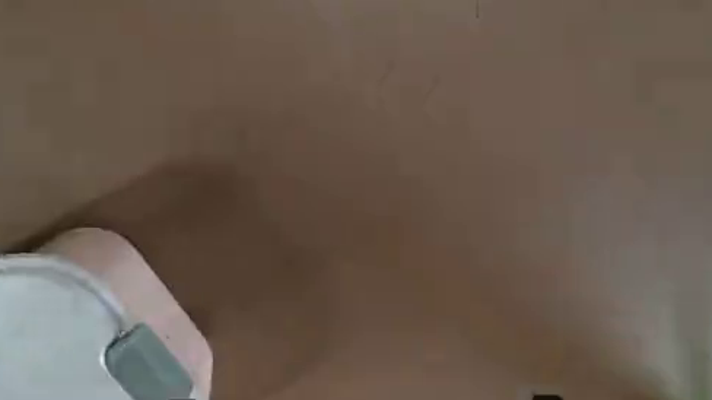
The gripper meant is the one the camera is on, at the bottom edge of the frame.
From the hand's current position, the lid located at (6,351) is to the left.
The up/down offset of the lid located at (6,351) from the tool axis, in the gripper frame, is 0.07 m down.
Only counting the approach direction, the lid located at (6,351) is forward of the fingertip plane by 0.21 m.
